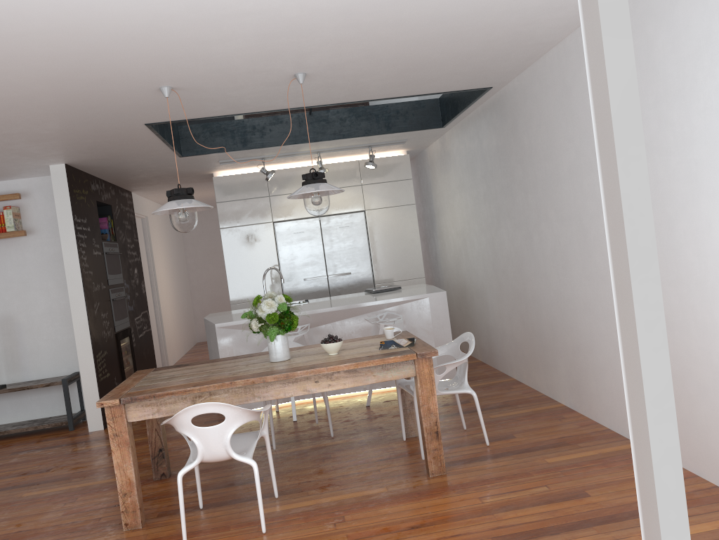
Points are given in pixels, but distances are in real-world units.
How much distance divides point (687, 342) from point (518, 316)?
2315 mm

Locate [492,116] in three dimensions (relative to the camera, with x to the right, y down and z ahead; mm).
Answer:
(1147, -1323, 5370)

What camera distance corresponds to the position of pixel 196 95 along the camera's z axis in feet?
13.5

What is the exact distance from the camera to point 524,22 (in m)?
3.50

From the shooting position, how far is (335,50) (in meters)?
3.56

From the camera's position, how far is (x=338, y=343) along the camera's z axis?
3.84 meters

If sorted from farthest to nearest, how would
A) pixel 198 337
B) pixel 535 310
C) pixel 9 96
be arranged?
1. pixel 198 337
2. pixel 535 310
3. pixel 9 96

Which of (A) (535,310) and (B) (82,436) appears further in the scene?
(B) (82,436)

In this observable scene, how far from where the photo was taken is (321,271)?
24.9 feet

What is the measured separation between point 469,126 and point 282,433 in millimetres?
3347

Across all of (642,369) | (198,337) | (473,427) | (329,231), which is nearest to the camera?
(642,369)

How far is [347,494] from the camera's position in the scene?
11.5 feet

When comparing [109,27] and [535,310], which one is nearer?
[109,27]

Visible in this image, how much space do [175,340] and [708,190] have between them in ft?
27.7

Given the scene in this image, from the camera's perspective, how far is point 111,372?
6.29 meters

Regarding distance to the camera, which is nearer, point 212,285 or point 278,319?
point 278,319

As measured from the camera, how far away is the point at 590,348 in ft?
13.6

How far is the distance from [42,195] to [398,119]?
368cm

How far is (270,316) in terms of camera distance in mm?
3836

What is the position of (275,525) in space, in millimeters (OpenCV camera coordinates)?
(-436, 1326, 3235)

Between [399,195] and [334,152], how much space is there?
3.29 ft

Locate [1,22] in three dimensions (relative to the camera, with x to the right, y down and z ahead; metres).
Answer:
(-1.50, -1.04, 2.62)

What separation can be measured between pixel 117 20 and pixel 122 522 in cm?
258
